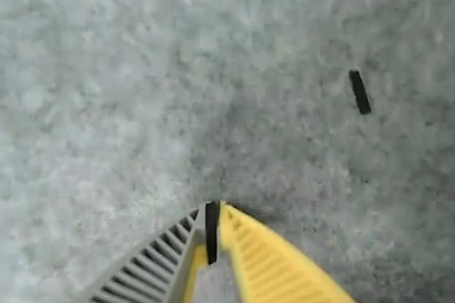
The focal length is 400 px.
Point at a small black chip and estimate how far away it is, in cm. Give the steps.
Position in the image: (360, 92)
Opposite edges: (353, 70), (366, 114)
Size in the image = √((366 - 353)² + (114 - 70)²) = 46 px
Real size ≈ 1.3 cm
Depth = focal length · real size / size in the image = 400 · 1.3 / 46 = 11.3 cm
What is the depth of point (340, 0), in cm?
10.3
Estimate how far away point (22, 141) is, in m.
0.12
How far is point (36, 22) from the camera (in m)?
0.11
